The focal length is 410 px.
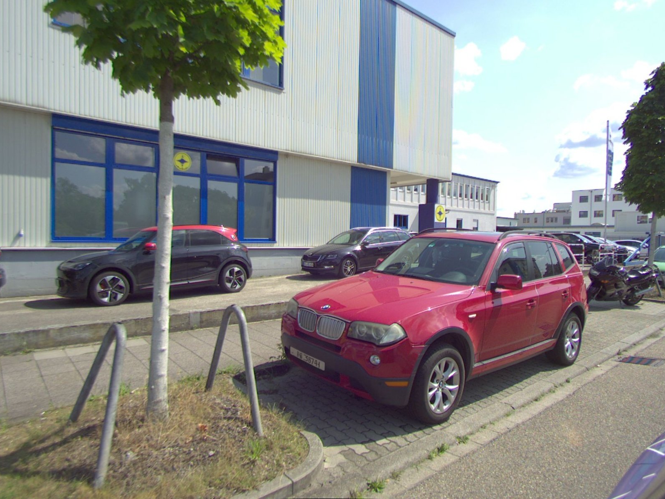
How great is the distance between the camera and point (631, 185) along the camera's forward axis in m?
11.6

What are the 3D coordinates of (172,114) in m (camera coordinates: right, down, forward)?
(-1.13, -0.91, 2.90)

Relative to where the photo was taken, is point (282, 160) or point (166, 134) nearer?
point (166, 134)

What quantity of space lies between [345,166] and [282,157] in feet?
9.09

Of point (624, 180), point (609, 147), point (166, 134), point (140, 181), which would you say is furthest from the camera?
point (609, 147)

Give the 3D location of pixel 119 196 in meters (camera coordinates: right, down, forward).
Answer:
(-5.51, -1.30, 10.61)

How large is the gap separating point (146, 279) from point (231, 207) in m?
4.38

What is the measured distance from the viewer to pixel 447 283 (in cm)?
405

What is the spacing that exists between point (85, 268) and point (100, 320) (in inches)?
72.1

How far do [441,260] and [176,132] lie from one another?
3.84 meters

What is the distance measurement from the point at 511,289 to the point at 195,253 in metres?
7.13

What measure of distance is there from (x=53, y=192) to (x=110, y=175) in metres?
1.31

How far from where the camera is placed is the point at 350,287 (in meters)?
4.03

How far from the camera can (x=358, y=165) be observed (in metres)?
15.9

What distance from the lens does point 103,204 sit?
1037 cm

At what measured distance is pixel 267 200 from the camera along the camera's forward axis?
43.9 feet

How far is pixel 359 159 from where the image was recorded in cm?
1534

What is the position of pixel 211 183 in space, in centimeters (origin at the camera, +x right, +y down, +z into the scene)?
(-358, -187, 1215)

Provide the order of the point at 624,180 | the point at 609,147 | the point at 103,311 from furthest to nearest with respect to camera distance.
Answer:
the point at 609,147, the point at 624,180, the point at 103,311

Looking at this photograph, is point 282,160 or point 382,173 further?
point 382,173

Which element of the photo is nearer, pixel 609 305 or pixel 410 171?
pixel 609 305

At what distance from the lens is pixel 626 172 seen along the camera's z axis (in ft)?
39.2

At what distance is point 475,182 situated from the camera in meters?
45.4
